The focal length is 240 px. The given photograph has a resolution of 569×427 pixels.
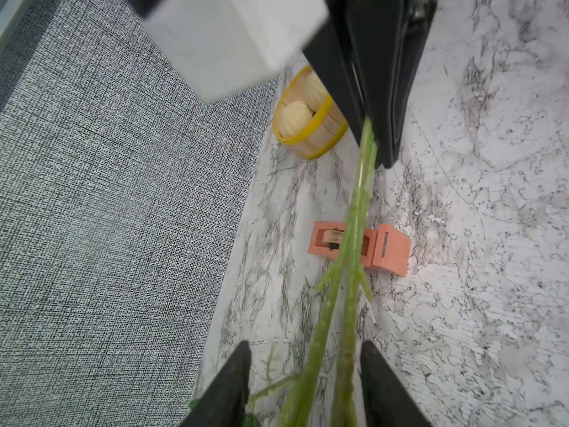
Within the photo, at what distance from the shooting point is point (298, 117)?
1.428ft

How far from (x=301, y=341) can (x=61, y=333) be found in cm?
43.6

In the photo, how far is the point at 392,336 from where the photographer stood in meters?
0.25

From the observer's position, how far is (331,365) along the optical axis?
292mm

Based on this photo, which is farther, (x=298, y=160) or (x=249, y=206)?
(x=249, y=206)

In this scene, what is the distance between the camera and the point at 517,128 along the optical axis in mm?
226

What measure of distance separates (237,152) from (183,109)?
152 mm

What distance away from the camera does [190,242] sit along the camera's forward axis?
57.5 centimetres

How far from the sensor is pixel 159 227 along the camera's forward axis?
0.54m

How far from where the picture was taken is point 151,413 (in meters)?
0.52

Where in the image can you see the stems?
[355,228]

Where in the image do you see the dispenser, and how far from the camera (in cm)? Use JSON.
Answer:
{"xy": [390, 251], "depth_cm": 24.0}

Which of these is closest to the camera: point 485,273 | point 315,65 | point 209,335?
point 315,65

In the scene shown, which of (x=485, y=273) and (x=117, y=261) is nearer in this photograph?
(x=485, y=273)

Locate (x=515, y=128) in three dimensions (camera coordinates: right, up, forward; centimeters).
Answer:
(23.4, 8.0, 22.7)

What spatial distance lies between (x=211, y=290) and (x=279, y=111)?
0.41 metres

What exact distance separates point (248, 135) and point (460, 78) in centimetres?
49.5

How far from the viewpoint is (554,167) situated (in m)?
0.20

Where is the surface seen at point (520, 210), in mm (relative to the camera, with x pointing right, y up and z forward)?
(216, 3, 204)
